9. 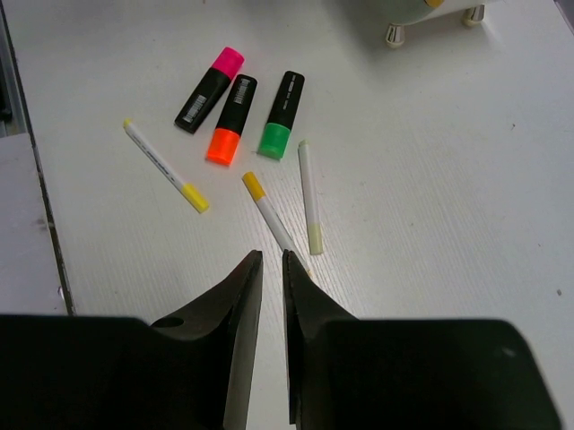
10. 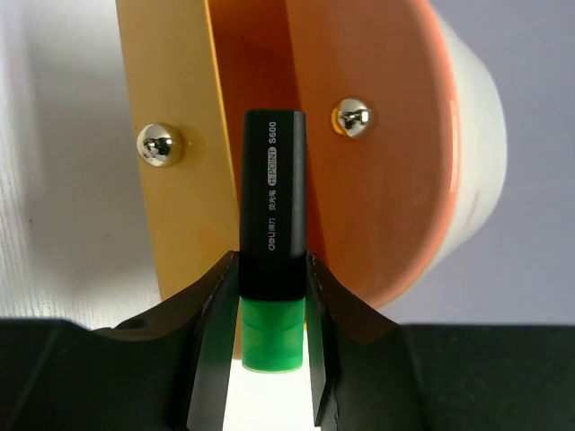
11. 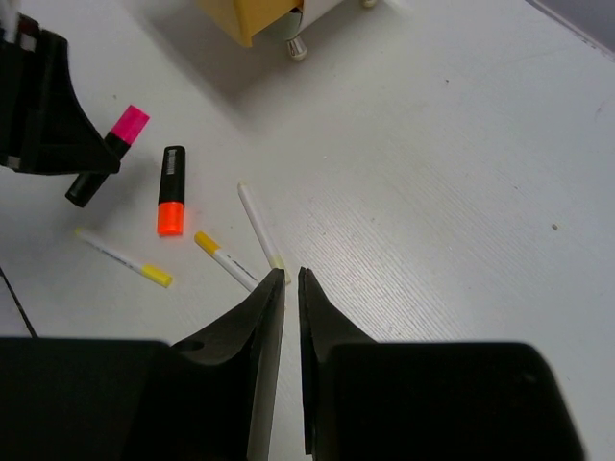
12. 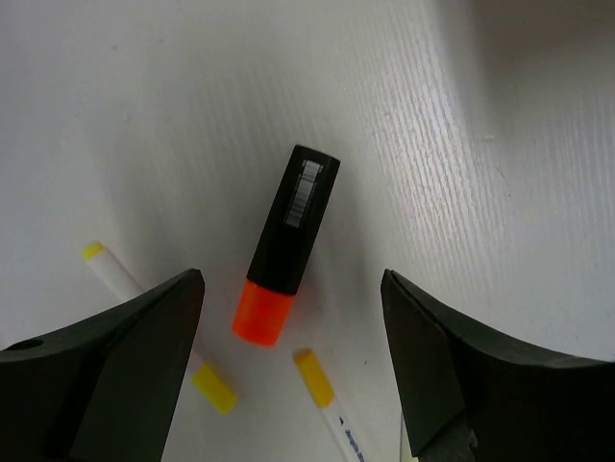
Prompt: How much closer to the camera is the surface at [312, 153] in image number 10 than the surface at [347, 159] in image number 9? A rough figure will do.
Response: 189 millimeters

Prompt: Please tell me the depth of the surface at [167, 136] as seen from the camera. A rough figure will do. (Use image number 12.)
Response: Approximately 194 millimeters

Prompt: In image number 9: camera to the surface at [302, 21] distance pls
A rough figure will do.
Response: Approximately 425 millimeters

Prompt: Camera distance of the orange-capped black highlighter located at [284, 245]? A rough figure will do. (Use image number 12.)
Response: Approximately 187 millimeters

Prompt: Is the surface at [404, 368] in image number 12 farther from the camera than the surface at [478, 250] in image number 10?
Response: No

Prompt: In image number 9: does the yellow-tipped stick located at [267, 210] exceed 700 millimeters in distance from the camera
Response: No

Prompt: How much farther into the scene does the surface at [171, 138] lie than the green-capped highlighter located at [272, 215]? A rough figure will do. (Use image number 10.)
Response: Approximately 35 millimeters

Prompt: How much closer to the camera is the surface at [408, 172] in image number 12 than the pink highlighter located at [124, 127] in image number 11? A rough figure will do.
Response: 153 millimeters

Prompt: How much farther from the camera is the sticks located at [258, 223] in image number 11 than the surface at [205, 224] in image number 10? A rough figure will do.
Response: 226 millimeters

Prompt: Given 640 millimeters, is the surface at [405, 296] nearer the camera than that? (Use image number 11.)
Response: Yes

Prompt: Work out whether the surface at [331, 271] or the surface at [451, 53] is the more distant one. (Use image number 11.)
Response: The surface at [451, 53]

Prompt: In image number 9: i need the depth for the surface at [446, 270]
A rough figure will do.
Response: Approximately 376 millimeters

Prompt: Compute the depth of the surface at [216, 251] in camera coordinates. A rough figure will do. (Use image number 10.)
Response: Approximately 169 millimeters

